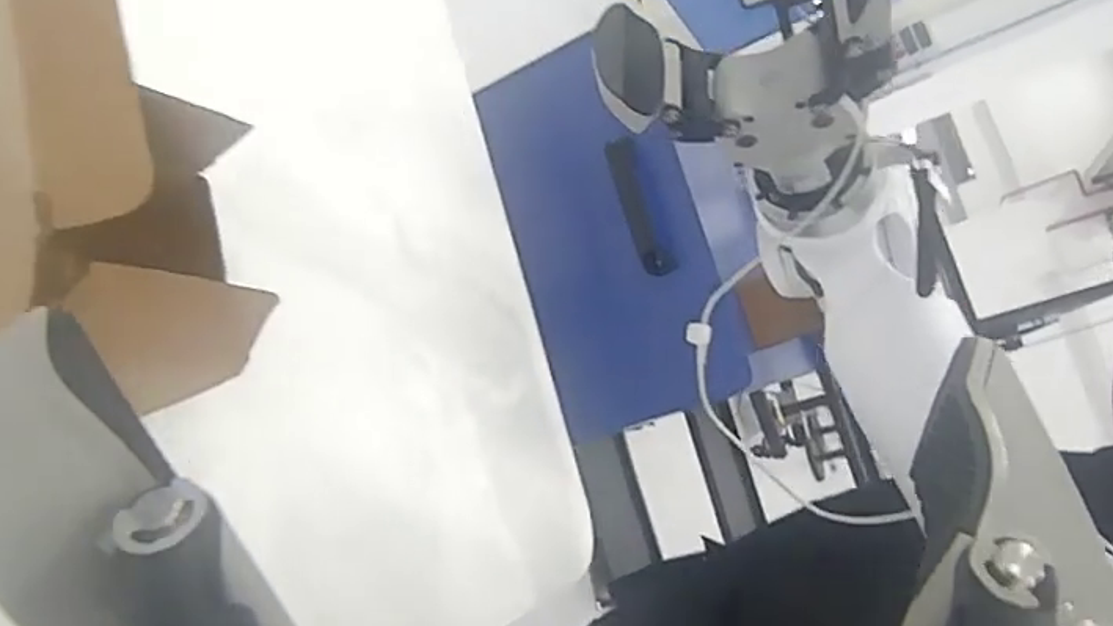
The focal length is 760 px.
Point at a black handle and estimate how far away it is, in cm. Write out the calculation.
Location: (625, 165)
Endpoints: (615, 140), (662, 275)
Apparent span = √((662 - 615)² + (275 - 140)²) = 143 px
Physical span ≈ 14.1 cm
Depth = focal length × physical span / apparent span = 760 × 14.1 / 143 = 74.9 cm
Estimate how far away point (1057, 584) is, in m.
0.083
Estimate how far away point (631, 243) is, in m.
0.746
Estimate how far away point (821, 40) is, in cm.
36.2
